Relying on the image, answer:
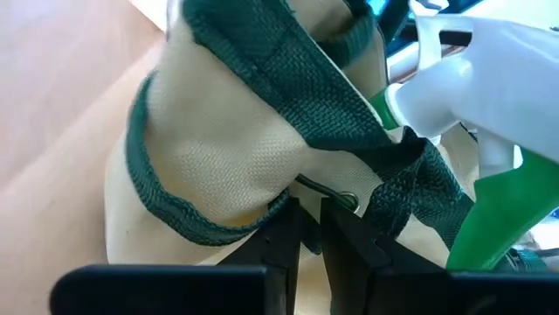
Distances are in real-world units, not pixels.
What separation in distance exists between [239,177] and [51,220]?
108mm

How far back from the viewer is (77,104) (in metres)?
0.155

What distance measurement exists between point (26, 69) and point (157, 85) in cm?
11.9

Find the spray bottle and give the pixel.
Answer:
[489, 114]

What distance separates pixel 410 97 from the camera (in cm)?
9.8

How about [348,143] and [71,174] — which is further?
[71,174]

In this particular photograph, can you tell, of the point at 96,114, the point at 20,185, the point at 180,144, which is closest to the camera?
the point at 180,144

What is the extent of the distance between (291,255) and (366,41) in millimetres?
76

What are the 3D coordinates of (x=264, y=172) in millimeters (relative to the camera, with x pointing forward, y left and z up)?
(86, 5, -4)

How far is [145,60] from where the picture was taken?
0.193 meters

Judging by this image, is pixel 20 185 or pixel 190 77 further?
pixel 20 185

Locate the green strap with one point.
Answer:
[394,189]

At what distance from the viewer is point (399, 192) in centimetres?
10.4

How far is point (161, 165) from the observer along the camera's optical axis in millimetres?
83

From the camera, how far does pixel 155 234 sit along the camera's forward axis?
0.316 ft

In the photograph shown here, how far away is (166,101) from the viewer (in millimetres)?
79

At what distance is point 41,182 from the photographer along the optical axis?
13.3 cm

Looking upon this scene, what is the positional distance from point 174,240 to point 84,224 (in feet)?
0.249

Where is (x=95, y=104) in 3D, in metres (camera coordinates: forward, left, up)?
(0.161, 0.107, 0.032)
